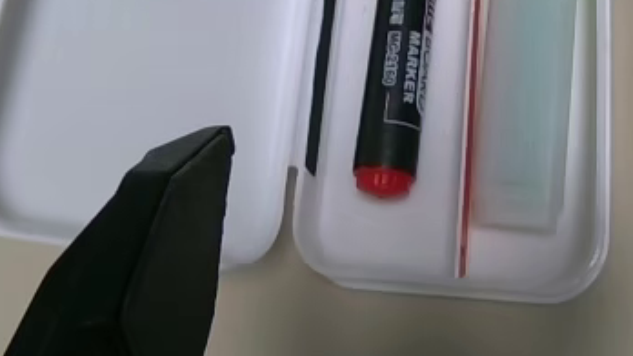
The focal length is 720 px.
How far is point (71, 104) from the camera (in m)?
0.170
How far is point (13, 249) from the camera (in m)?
0.236
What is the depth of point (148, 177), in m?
0.098
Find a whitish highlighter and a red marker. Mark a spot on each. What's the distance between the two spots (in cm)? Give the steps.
Whitish highlighter: pixel (524, 82), depth ≈ 20.7 cm
Red marker: pixel (388, 131), depth ≈ 20.4 cm
Gap in the image plane ≈ 4.2 cm
Depth gap = 20.7 - 20.4 = 0.3 cm
Straight-line distance = sqrt(gap in the image plane^2 + depth gap^2) = sqrt(4.2^2 + 0.3^2) = 4.2 cm
